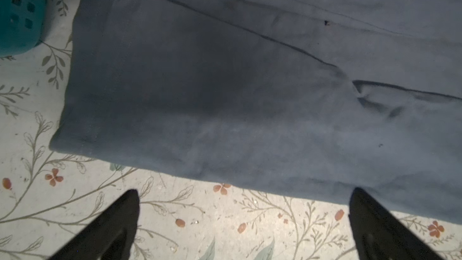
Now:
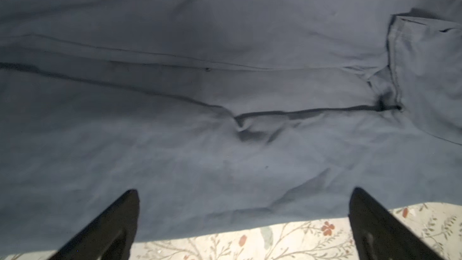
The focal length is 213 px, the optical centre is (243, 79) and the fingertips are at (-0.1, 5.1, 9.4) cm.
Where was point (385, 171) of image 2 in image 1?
out of view
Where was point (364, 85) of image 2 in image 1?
out of view
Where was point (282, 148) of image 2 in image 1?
[403, 129]
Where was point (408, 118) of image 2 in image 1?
out of view
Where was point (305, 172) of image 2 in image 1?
[422, 162]
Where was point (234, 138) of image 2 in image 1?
[355, 103]
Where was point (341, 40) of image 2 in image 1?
out of view
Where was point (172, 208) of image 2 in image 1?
[274, 162]
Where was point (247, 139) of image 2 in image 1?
[368, 107]
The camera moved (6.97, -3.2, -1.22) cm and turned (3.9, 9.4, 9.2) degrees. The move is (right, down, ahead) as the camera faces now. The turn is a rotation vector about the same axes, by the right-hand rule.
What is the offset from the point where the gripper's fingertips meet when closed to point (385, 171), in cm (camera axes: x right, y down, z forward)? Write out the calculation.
Same point in image 1: out of view, so can't triangulate
Depth ≈ 23.3 cm
Right of the camera ≈ 15.6 cm
Down from the camera ≈ 9.3 cm
Offset = (right, down, depth) − fingertips = (15.6, 9.3, 23.3) − (-0.1, 5.1, 9.4) = (15.7, 4.2, 13.9) cm
Between the fingers? no
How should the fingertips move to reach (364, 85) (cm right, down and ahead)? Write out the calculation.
Same point in image 1: out of view, so can't triangulate
Depth ≈ 24.1 cm
Right of the camera = (x − centre x) × depth / focal length = (364 − 243) × 24.1 / 213 = 13.7 cm
Down from the camera = (y − centre y) × depth / focal length = (85 − 79) × 24.1 / 213 = 0.7 cm
Offset = (right, down, depth) − fingertips = (13.7, 0.7, 24.1) − (-0.1, 5.1, 9.4) = (13.8, -4.4, 14.7) cm
Between the fingers? no
